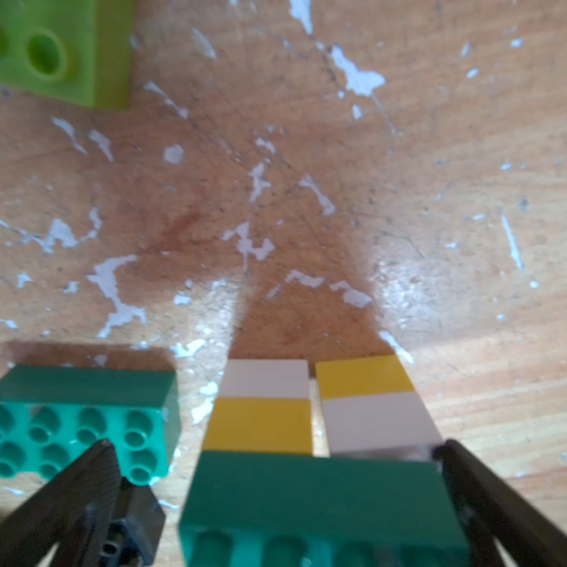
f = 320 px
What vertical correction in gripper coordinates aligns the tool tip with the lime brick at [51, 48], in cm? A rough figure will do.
up by 10 cm
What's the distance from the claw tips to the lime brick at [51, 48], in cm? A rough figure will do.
11 cm
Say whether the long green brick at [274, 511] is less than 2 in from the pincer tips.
yes
